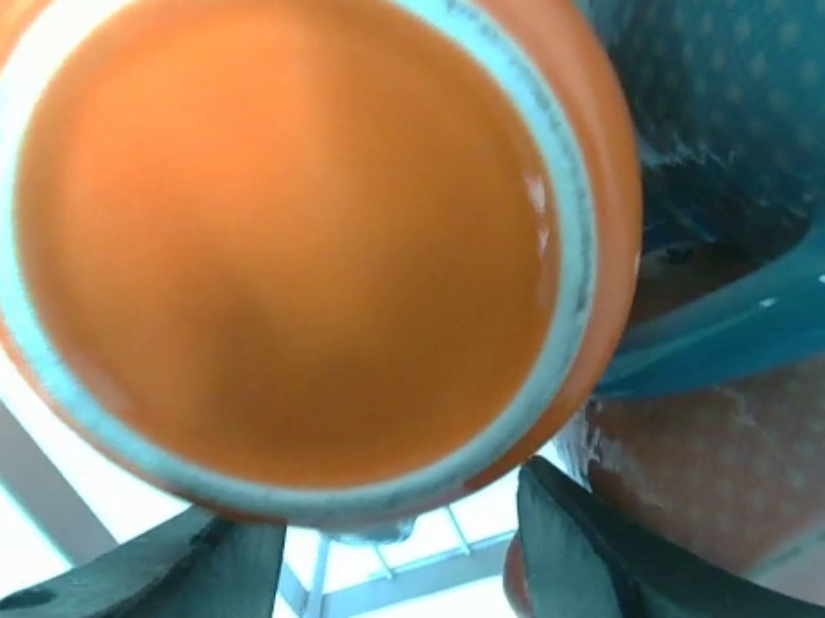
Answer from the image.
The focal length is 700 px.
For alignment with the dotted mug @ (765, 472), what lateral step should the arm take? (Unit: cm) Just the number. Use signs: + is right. +5.3
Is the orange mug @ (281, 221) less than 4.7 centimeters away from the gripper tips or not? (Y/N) N
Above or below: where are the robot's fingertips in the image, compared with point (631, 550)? above
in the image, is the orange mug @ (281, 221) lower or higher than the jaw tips higher
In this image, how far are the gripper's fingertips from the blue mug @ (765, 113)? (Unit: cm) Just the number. 9.4
